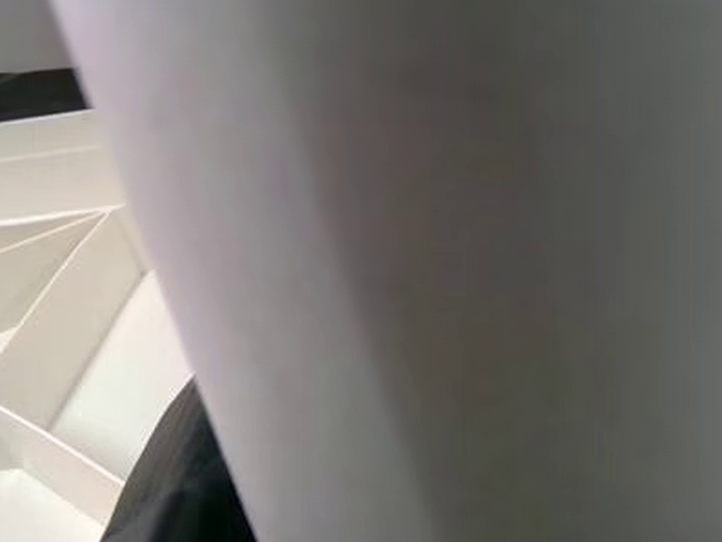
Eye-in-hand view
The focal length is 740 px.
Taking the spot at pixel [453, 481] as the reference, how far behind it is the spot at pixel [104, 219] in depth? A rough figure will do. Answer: Approximately 28 centimetres.
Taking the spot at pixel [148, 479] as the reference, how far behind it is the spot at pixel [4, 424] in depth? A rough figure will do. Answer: Approximately 18 centimetres.
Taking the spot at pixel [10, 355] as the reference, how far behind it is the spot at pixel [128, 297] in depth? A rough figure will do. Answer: Approximately 6 centimetres.
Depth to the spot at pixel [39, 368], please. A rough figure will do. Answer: Approximately 28 centimetres.
